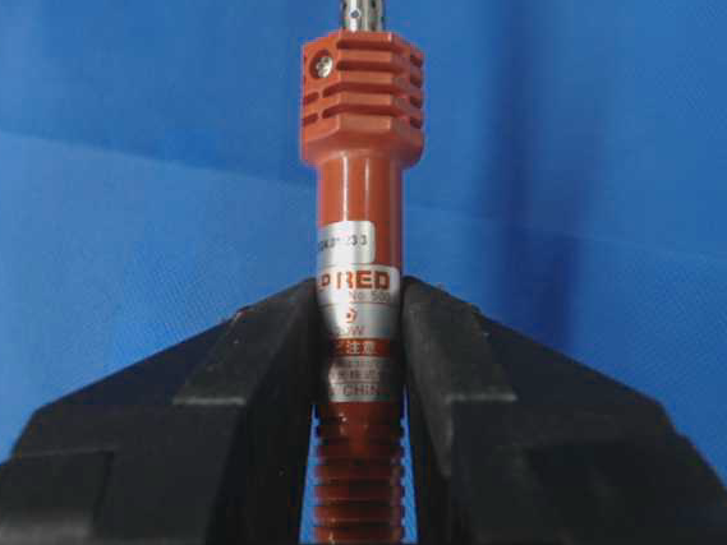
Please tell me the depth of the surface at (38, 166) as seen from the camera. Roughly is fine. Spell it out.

Nine inches

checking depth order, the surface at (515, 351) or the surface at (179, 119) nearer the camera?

The surface at (515, 351)

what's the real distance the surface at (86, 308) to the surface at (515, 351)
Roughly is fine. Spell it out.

Six inches

